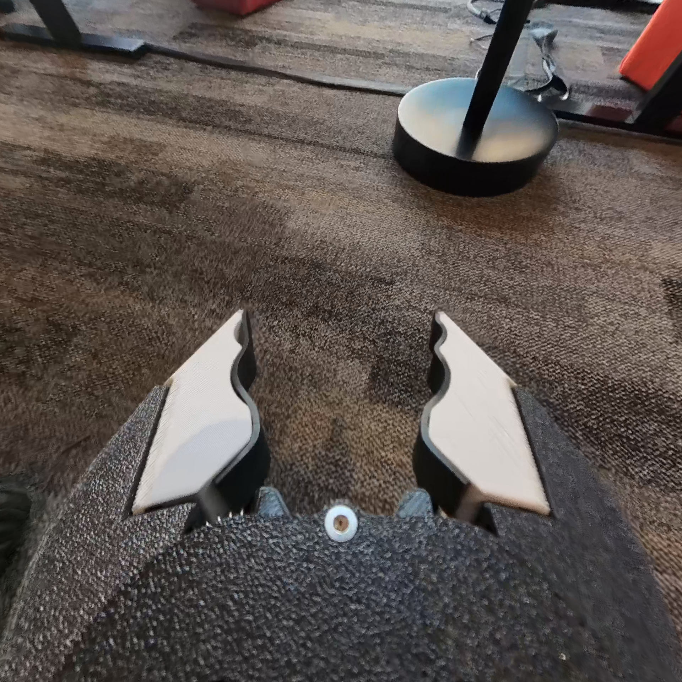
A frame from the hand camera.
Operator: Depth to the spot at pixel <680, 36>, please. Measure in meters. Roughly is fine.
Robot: Around 0.78 meters.
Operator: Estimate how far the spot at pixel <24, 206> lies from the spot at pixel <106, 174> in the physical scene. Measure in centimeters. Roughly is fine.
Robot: 18 centimeters or so.
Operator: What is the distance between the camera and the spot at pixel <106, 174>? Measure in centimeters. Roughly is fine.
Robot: Estimated at 69 centimeters.
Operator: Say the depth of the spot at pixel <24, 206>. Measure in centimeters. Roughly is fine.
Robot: I'd say 64 centimeters.
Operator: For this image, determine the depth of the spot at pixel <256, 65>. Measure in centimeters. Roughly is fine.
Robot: Close to 96 centimeters.
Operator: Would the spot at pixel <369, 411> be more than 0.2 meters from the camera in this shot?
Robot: Yes
